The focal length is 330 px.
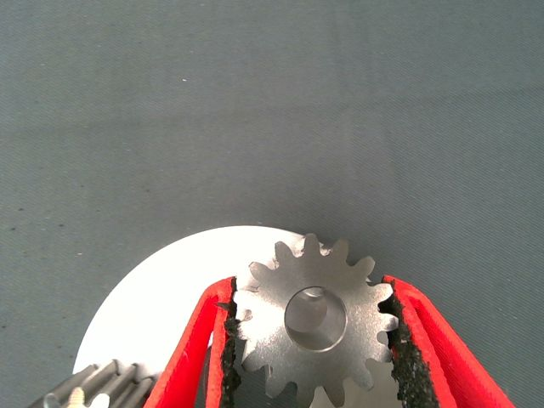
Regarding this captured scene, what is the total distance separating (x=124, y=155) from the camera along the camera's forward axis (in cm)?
14.6

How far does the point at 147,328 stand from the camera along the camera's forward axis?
0.433 feet

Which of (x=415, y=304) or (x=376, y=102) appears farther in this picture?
(x=376, y=102)

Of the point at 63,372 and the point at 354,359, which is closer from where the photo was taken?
the point at 354,359

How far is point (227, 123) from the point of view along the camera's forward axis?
5.97 inches

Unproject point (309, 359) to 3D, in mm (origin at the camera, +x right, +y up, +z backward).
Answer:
(7, -35, -77)

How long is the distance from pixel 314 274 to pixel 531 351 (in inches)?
5.50

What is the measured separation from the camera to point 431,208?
15.6cm

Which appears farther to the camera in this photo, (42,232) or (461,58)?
(461,58)

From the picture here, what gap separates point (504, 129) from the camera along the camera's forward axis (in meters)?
0.163

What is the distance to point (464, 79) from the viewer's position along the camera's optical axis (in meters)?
0.164

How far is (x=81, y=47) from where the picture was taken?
0.493 feet

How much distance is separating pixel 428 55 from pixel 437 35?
0.013 metres

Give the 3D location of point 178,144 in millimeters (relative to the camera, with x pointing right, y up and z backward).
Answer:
(-44, 29, -149)

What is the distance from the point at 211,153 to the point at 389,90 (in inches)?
3.57

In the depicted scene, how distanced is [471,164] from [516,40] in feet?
0.238

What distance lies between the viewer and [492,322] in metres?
0.153

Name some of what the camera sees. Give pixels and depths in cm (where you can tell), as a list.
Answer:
- smaller gear (317,329)
- round shiny metal disc (161,297): 13.4 cm
